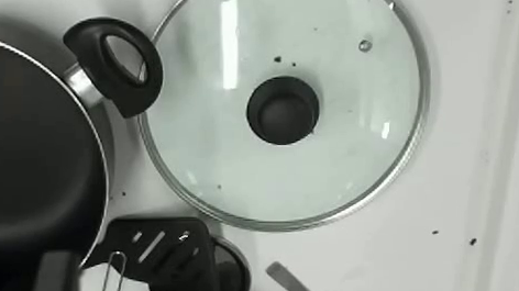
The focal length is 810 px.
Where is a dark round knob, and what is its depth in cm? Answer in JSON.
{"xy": [283, 104], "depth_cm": 67.7}
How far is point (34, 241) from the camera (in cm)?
77.7
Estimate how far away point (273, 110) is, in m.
0.680
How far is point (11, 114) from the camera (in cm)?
74.2
